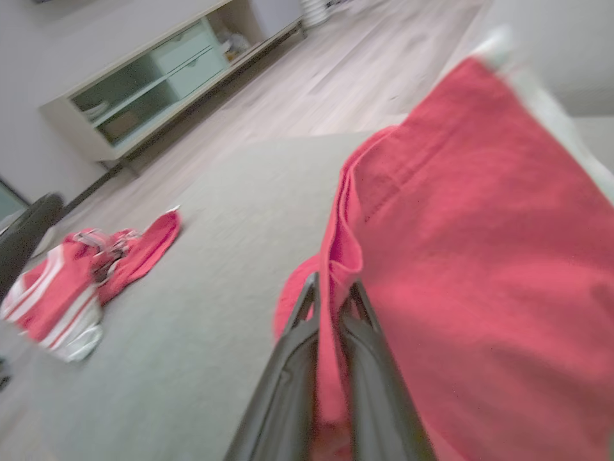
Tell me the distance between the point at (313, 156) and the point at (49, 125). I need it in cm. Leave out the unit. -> 209.9
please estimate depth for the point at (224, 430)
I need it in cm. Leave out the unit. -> 21.2
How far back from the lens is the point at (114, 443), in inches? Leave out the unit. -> 10.1
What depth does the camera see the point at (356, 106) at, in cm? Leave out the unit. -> 145.8
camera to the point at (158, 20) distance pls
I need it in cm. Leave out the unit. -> 225.8
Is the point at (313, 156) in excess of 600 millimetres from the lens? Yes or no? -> No
